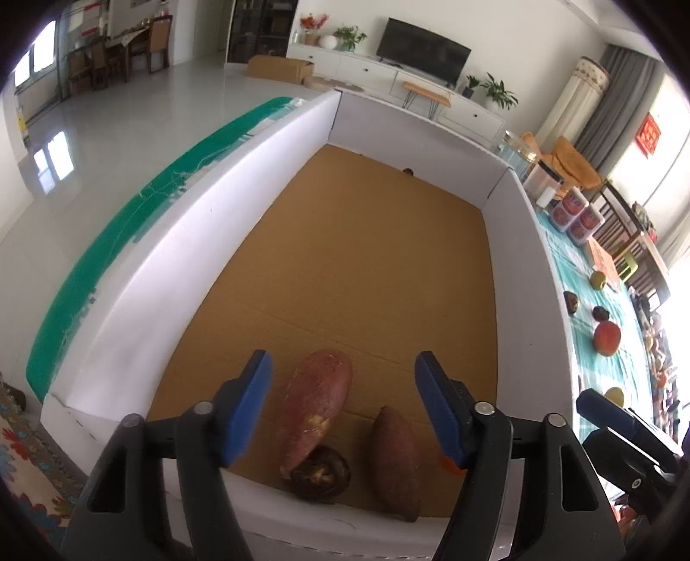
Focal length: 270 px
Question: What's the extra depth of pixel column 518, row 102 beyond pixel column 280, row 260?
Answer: around 1553 mm

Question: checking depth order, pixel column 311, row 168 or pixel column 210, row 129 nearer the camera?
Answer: pixel column 311, row 168

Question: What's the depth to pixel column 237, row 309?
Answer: around 206 mm

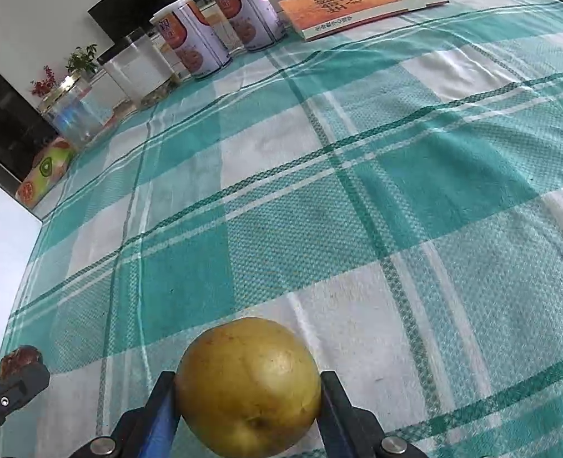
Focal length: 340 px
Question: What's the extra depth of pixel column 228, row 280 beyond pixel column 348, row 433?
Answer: around 110 mm

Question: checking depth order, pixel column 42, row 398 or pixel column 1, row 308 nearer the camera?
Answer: pixel column 42, row 398

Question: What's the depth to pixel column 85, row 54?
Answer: around 2281 mm

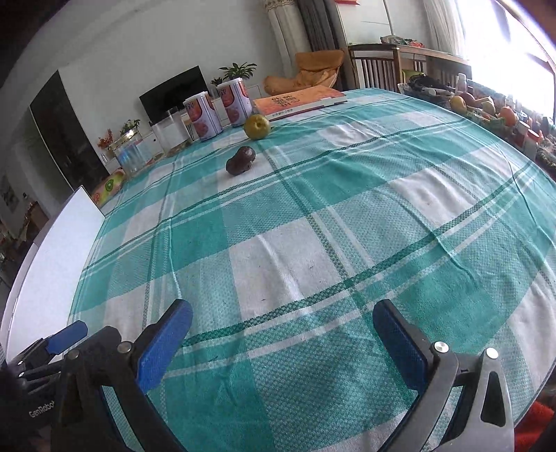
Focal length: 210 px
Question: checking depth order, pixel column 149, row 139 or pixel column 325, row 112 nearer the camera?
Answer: pixel column 325, row 112

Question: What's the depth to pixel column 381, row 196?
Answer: around 186 mm

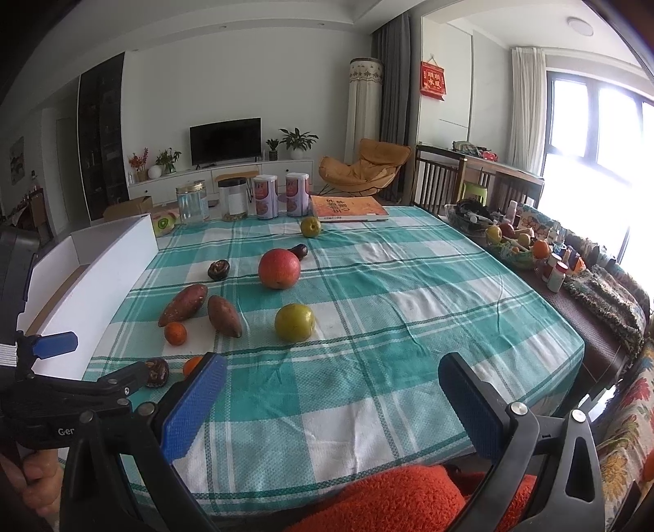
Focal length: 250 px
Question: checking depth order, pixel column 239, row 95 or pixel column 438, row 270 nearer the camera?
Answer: pixel column 438, row 270

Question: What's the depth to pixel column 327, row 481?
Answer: around 168 mm

